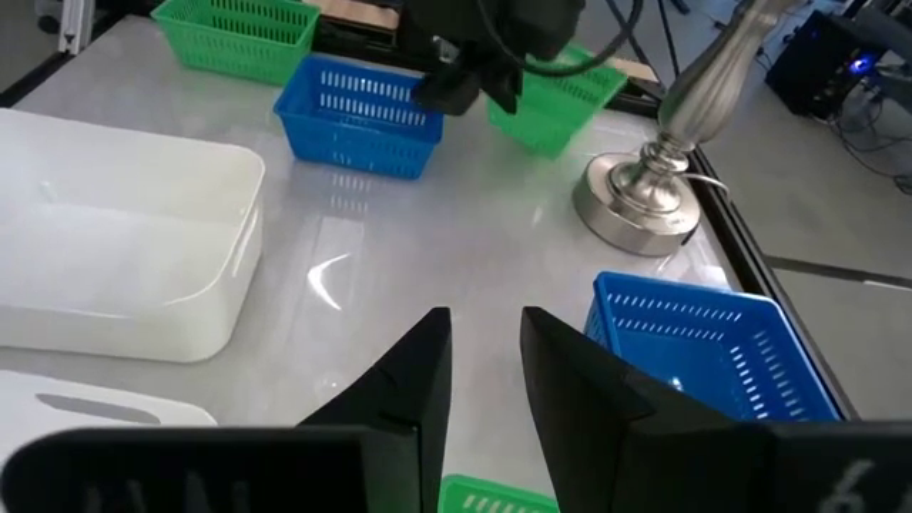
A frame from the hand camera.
If you read the photo like a line of English text, does the white basket located at (131, 218) come before or after the middle?
before
Bucketing x into two bins where bin 0 is the left half, which does the white basket located at (131, 218) fall in, column 1 or column 0?
column 0
After exchanging the two side halves of this picture, would the right half contain the part of the blue basket located at (707, 339)?
no
